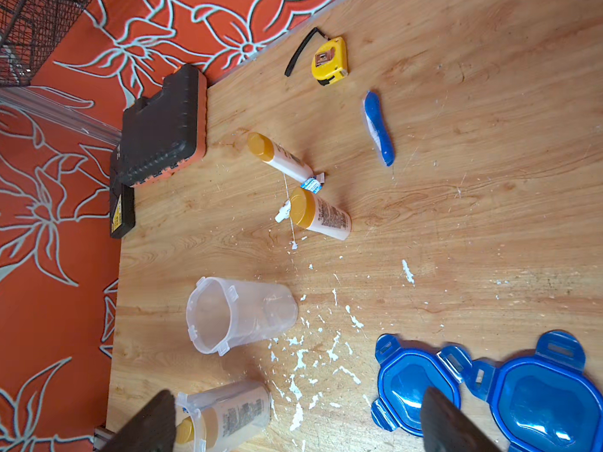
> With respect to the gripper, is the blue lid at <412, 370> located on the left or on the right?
right
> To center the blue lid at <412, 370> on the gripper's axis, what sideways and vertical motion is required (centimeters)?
right: 12.5 / down: 17.9
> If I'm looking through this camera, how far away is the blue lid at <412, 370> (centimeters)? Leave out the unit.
32.3
